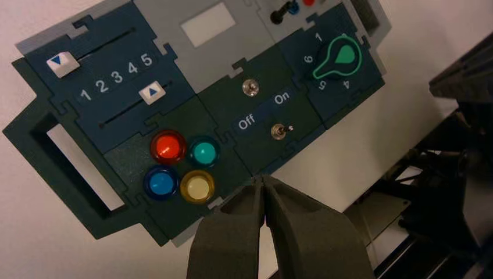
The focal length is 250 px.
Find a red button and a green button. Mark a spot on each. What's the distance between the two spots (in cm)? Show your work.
Red button: at (168, 143), depth ≈ 22.7 cm
Green button: at (204, 150), depth ≈ 23.5 cm
Difference across the image ≈ 3.1 cm
Depth difference = 23.5 - 22.7 = 0.8 cm
Total distance = sqrt(difference across the image^2 + depth difference^2) = sqrt(3.1^2 + 0.8^2) = 3.2 cm
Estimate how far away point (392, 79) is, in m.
0.412
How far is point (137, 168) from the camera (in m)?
0.227
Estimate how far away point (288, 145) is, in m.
0.269
